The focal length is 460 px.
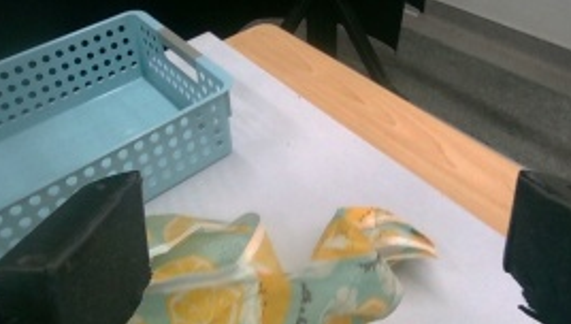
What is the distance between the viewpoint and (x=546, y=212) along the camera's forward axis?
0.273 ft

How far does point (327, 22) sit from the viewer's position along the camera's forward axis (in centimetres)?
158.0

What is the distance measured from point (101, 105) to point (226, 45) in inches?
7.07

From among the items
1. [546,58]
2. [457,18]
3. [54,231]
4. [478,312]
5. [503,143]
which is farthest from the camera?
[457,18]

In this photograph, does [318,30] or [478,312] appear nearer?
[478,312]

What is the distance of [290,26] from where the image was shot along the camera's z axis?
1.53m

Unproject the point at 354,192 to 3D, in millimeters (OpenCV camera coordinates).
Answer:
(63, 28, 419)

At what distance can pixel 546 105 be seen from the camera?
142.9cm

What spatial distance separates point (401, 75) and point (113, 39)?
123.1 cm

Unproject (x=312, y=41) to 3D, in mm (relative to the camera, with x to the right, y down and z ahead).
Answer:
(94, -424, 1636)

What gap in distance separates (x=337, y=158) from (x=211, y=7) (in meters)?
1.22

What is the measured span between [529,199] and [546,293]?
1.7 cm

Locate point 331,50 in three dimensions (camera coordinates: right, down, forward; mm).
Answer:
(163, -396, 1646)

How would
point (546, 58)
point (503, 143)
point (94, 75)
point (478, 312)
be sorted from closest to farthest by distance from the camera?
point (478, 312), point (94, 75), point (503, 143), point (546, 58)

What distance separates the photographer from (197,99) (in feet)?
1.60

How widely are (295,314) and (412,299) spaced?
0.13 m

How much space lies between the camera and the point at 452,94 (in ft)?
4.94

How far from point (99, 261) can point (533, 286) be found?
7.9 cm

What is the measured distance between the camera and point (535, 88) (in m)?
1.49

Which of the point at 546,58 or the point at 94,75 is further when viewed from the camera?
the point at 546,58

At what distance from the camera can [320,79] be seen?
0.58 meters

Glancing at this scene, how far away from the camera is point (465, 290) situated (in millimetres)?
343

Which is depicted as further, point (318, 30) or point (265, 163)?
point (318, 30)
